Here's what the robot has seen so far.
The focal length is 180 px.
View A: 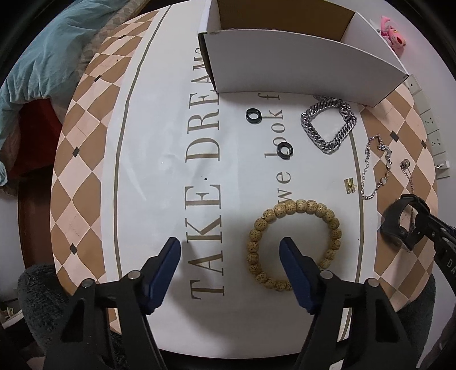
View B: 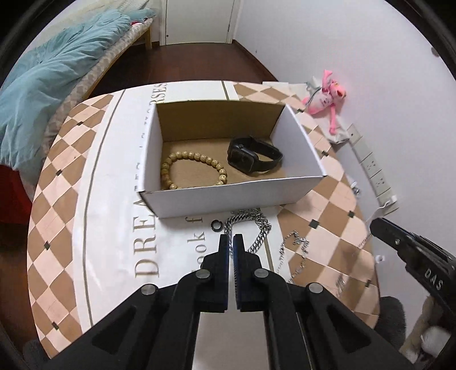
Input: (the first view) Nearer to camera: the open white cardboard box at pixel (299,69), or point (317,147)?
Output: open white cardboard box at pixel (299,69)
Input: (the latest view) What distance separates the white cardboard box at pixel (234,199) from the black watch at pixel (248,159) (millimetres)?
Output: 62
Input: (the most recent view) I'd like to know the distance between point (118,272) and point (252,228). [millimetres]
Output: 162
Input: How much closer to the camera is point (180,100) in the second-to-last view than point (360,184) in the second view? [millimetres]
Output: 510
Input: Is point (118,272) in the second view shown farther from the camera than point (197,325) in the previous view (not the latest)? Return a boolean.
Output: true
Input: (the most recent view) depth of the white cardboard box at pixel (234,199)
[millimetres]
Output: 170
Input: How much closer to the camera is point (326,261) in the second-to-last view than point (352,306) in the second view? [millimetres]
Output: 46
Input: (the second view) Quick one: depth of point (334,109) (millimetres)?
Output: 663
